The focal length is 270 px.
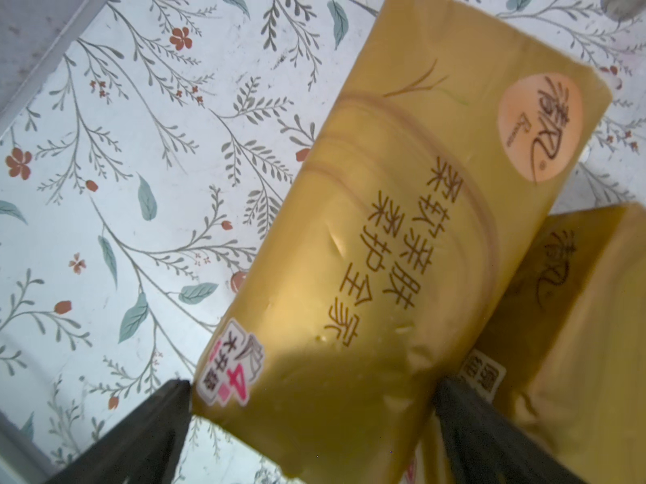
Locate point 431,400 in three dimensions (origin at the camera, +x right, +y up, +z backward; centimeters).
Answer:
(3.4, -4.7, -8.7)

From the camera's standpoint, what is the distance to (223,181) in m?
0.160

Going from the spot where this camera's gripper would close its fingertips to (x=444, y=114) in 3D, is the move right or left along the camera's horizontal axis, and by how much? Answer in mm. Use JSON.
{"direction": "right", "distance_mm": 38}

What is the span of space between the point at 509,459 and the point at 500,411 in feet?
0.071

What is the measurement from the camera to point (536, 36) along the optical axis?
156 mm

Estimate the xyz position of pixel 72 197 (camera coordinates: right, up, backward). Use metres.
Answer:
(-0.151, 0.025, -0.162)

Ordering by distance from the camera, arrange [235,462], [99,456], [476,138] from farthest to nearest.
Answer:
1. [235,462]
2. [476,138]
3. [99,456]

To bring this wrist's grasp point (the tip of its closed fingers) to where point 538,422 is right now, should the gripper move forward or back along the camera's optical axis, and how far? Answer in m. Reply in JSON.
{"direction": "back", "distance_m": 0.018}

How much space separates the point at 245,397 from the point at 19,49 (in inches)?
11.74

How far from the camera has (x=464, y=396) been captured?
0.081m

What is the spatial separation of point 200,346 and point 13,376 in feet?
0.378

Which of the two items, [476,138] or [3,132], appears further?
[3,132]

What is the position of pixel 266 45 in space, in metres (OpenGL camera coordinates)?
(-0.034, 0.111, -0.162)

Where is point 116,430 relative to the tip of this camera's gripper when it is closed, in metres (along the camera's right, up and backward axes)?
(-0.050, 0.006, 0.030)

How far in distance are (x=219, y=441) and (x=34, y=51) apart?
300 millimetres

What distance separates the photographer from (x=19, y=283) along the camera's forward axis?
16.2cm

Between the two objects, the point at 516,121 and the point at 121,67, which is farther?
the point at 121,67

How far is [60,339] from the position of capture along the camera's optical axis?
0.160 metres

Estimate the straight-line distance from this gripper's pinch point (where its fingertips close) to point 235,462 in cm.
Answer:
10.2

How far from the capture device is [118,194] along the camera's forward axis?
0.530 ft

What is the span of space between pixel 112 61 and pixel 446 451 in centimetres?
24.9

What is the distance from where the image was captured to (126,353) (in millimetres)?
159

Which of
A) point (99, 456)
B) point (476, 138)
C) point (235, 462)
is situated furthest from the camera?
point (235, 462)

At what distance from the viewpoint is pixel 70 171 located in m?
0.163

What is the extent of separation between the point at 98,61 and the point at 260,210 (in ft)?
0.437

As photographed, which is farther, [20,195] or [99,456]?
[20,195]

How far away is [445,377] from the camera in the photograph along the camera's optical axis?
3.42 inches
